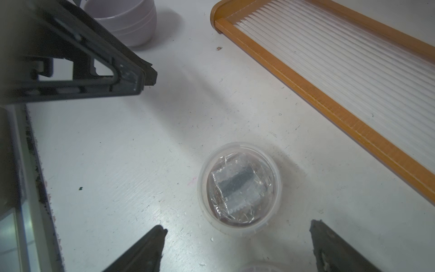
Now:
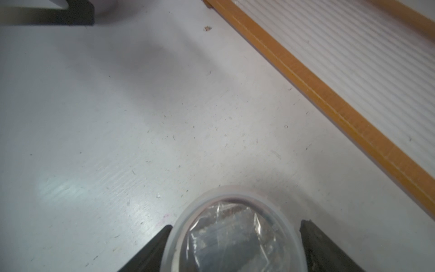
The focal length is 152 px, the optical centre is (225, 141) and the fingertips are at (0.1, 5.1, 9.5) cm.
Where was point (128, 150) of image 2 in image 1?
[165, 136]
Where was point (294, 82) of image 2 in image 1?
[284, 81]
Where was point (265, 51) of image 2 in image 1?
[262, 61]
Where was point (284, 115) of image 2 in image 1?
[279, 106]
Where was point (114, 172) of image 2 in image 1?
[156, 151]
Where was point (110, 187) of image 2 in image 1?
[155, 161]
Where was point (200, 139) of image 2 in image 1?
[216, 126]
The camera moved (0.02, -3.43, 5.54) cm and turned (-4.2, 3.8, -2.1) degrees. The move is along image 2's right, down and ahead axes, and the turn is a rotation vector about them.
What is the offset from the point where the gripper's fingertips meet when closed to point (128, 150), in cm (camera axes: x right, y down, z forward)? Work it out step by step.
In image 1: (165, 136)
Lens distortion: small
Without the rotation = (165, 136) rotated by (4.2, -3.8, 2.1) degrees = (153, 122)
Shift in y = 122 − 150 = -28 px
Pixels from centre = 122 − 141 = -19 px
Depth = (focal length × move down − pixels from centre × move ahead) / shift = (152 × (-3.43) − (-19) × 5.54) / (-28) = (-521.36 − (-105.26)) / (-28) = -416.1 / (-28) = 14.9 cm
Right of the camera = (x − centre x) × depth / focal length = (128 − 225) × 14.9 / 152 = -9.5 cm
Down from the camera = (y − centre y) × depth / focal length = (150 − 141) × 14.9 / 152 = 0.9 cm
Offset = (right, down, depth) − fingertips = (-9.5, 0.9, 14.9) − (0.1, 5.1, 9.5) = (-9.6, -4.2, 5.4) cm
Between the fingers? no
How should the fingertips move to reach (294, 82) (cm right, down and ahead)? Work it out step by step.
In image 1: (284, 81)
Lens distortion: small, but non-square pixels can throw off triangulation
Depth by eye ≈ 16.2 cm
Right of the camera ≈ 7.3 cm
Down from the camera ≈ -5.9 cm
Offset = (right, down, depth) − fingertips = (7.3, -5.9, 16.2) − (0.1, 5.1, 9.5) = (7.2, -11.0, 6.7) cm
Between the fingers? no
